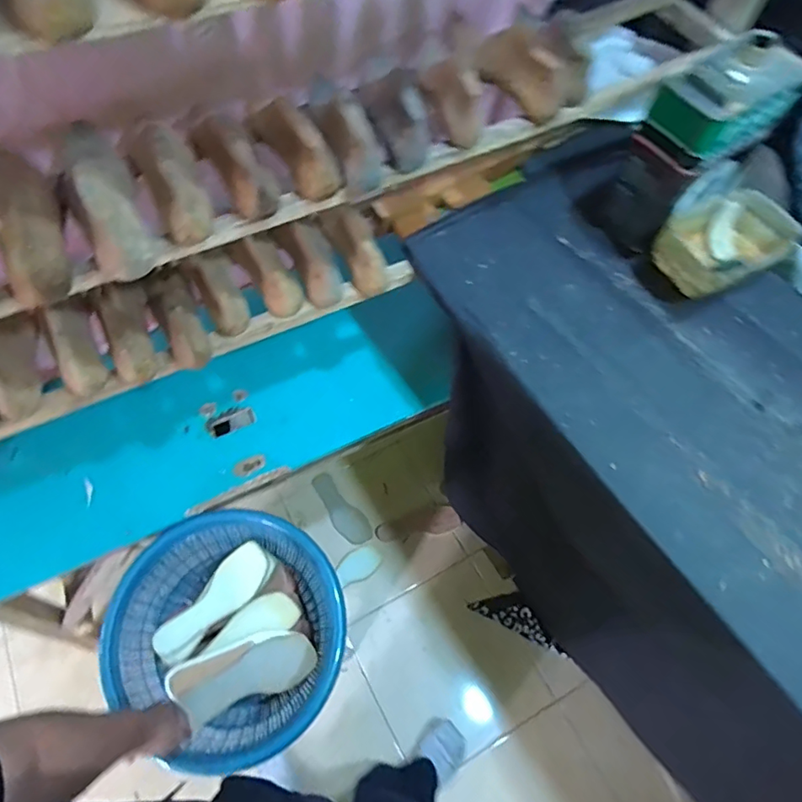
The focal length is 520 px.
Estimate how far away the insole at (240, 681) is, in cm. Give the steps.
Opposite edges: (176, 704), (312, 644)
Actual span ≈ 26.6 cm
Apparent span = √((312 - 176)² + (704 - 644)²) = 149 px
Depth = focal length · actual span / apparent span = 520 · 26.6 / 149 = 92.8 cm
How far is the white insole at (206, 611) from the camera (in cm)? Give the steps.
Opposite edges: (265, 551), (161, 661)
Actual span ≈ 28.0 cm
Apparent span = √((265 - 161)² + (661 - 551)²) = 151 px
Depth = focal length · actual span / apparent span = 520 · 28.0 / 151 = 96.4 cm
